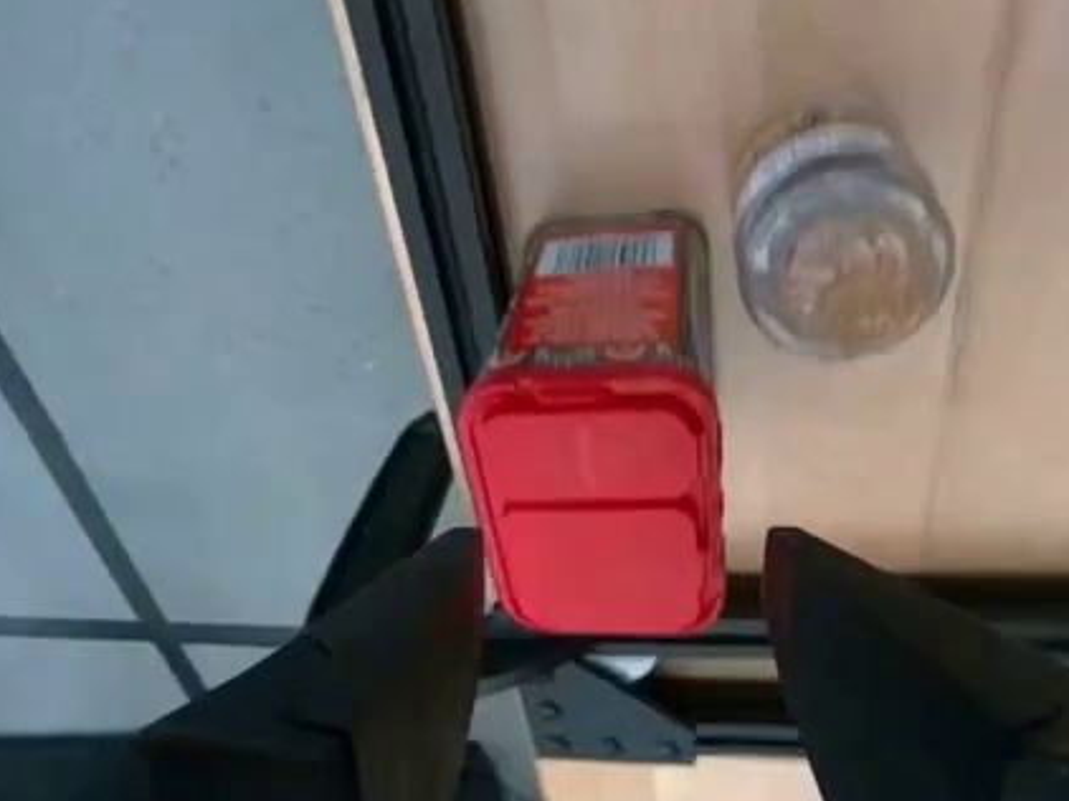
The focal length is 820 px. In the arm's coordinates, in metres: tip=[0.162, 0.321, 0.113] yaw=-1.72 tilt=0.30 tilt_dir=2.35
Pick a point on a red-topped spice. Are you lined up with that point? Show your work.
Red-topped spice: pixel (594, 432)
Where the gripper would land: (660, 415)
Gap right in the picture: about -0.010 m
Gap up in the picture: about -0.005 m
Picture right, in the arm's axes = (cos(yaw), sin(yaw)) = (cos(-1.72), sin(-1.72)) = (-0.149, -0.989)
Picture up, in the arm's axes = (-sin(yaw), cos(yaw)) = (0.989, -0.149)
Move = gap right * picture right + gap up * picture up = -0.010 * (-0.149, -0.989) + (-0.005) * (0.989, -0.149) = (-0.003, 0.011) m
Target = tip + move = (0.162, 0.321) + (-0.003, 0.011) = (0.159, 0.332) m
Length of the move = sqrt((-0.003)^2 + 0.011^2) = 0.011 m
Lined up (within 0.02 m)? 0.011 < 0.02, so yes
